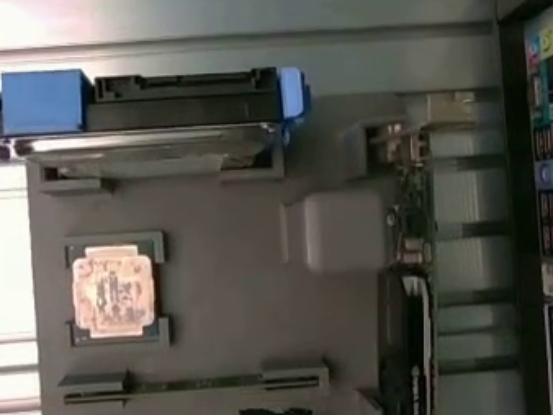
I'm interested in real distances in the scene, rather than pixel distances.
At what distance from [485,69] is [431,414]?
0.204 m

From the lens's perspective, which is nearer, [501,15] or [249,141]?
[249,141]

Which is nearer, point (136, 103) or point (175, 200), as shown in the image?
point (136, 103)

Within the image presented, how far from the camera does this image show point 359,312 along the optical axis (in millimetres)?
365

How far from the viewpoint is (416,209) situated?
30.5cm

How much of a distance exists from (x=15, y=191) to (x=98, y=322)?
90 mm

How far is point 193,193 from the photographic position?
35.8cm

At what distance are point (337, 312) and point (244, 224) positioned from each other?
0.072 metres

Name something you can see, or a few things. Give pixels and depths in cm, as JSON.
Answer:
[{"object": "upright dark expansion card", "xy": [408, 352], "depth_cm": 29.7}, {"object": "blue-framed hard drive", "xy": [143, 113], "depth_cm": 21.3}, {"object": "silver processor chip", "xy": [115, 291], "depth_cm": 34.0}]

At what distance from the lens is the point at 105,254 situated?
0.342m

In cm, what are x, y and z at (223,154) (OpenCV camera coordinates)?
(-2.2, -2.2, 26.4)

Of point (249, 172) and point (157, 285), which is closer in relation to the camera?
point (249, 172)

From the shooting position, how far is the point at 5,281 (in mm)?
356

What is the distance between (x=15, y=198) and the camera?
1.173 feet

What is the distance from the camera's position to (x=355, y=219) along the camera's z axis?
0.751 ft

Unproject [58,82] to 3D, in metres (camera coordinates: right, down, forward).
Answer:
(-0.071, -0.041, 0.206)

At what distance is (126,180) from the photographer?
354 millimetres

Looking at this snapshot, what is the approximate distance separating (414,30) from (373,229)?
198 millimetres
